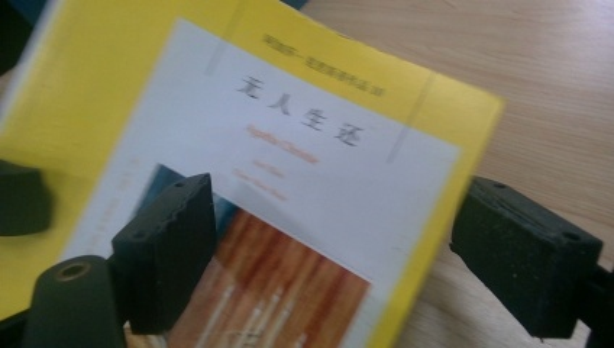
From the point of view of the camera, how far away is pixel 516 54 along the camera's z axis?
0.617 feet

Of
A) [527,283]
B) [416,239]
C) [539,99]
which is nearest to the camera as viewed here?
[527,283]

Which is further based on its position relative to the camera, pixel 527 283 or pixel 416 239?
pixel 416 239

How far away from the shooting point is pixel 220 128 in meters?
0.101

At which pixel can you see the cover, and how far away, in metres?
(290, 123), 0.100 metres

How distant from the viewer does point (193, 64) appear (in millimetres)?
104

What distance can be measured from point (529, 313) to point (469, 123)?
0.052m

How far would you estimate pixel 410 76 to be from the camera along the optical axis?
99 mm

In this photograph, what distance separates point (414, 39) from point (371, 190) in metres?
0.170

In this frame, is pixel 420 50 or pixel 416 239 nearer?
pixel 416 239

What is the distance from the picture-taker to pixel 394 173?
0.095m

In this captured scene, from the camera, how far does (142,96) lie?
10.4 cm

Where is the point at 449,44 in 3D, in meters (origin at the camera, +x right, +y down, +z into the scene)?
(0.096, -0.086, 0.209)

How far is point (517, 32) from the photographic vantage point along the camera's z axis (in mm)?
198

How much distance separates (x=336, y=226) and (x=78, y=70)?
0.099 meters

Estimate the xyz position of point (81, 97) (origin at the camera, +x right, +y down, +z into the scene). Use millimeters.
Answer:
(-75, -25, 104)

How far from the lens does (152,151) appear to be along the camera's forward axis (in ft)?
0.337

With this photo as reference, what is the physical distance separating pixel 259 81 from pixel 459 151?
0.214ft
